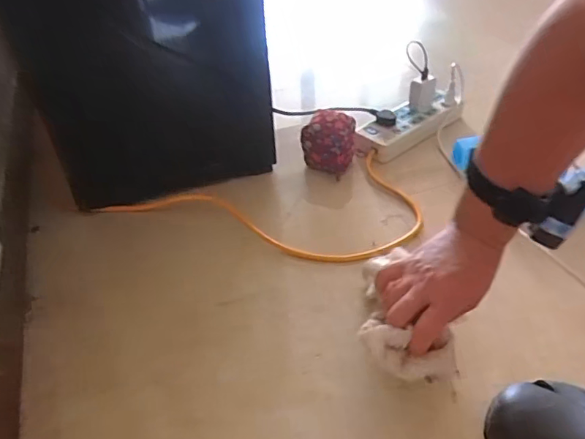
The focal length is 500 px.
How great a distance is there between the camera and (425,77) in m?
0.853

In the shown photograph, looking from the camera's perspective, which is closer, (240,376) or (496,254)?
(496,254)

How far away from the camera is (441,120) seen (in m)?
0.875

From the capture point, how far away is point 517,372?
1.732 ft

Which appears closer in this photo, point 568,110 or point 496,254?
point 568,110

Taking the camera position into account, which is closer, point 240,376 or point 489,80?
point 240,376

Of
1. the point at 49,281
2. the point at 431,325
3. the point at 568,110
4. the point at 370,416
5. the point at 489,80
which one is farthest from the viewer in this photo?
the point at 489,80

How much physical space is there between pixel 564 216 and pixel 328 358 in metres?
0.281

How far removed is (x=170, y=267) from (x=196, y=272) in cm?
4.0

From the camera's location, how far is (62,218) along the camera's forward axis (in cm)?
77.7

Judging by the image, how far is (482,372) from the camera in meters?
0.527

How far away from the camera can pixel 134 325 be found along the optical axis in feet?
2.040

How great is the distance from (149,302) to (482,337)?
0.412m

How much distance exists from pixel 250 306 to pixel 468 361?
10.30 inches

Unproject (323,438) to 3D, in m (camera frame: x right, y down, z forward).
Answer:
(0.031, 0.215, 0.488)

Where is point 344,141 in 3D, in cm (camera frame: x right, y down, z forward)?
(8.0, -12.0, 76.8)

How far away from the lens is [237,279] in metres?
0.660

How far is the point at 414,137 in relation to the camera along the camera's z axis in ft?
2.776

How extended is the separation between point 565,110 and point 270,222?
43.8 cm

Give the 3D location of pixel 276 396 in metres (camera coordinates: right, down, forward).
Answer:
(-0.017, 0.186, 0.521)

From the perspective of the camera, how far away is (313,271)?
0.662 m

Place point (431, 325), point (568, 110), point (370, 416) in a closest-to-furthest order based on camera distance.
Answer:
point (568, 110) < point (431, 325) < point (370, 416)

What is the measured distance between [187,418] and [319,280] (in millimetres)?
236
